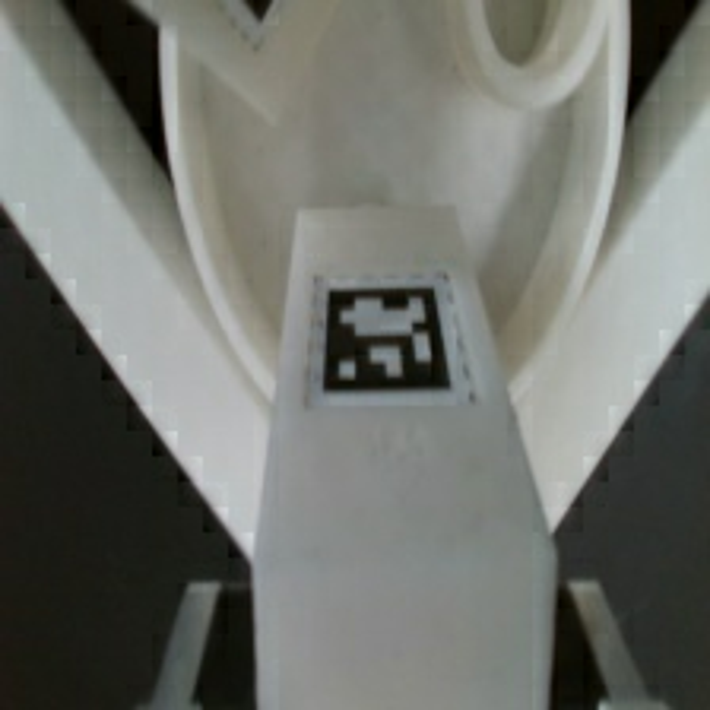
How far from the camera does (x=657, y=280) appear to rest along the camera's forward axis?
0.12 m

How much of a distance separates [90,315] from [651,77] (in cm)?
14.8

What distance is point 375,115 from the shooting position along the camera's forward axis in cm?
13.3

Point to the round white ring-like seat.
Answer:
(239,191)

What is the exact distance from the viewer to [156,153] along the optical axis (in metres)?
0.14

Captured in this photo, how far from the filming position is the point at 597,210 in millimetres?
114

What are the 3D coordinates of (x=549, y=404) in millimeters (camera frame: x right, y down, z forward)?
(46, 8, 122)

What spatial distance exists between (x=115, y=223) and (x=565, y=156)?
0.361 feet

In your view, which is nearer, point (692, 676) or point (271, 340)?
point (271, 340)

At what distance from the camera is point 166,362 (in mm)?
122

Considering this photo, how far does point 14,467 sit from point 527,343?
15.9cm

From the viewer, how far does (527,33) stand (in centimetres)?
12.5

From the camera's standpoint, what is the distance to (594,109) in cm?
11.6

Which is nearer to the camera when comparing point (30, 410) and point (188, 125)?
point (188, 125)

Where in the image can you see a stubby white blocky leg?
[385,508]

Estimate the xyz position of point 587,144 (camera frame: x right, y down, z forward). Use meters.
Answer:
(0.054, -0.027, 0.118)

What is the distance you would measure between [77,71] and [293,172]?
0.06m

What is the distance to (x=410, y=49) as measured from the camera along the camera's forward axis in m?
0.13
